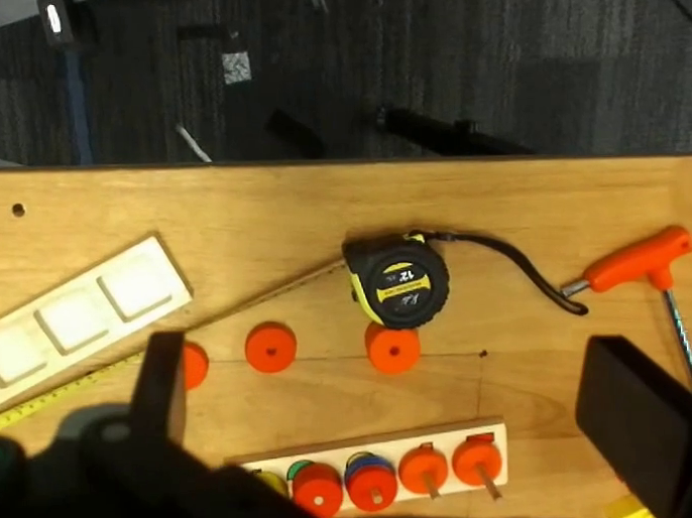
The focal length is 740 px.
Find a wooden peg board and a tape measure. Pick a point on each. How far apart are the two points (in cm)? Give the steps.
Wooden peg board: pixel (129, 291), depth ~ 51.4 cm
Tape measure: pixel (398, 271), depth ~ 48.9 cm
Offset in the image plane ~ 18.3 cm
Depth offset = 51.4 - 48.9 = 2.5 cm
Distance = sqrt(offset in the image plane**2 + depth offset**2) = sqrt(18.3**2 + 2.5**2) = 18.5 cm
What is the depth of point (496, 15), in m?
1.353
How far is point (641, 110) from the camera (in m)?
1.424
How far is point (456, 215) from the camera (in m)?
0.512
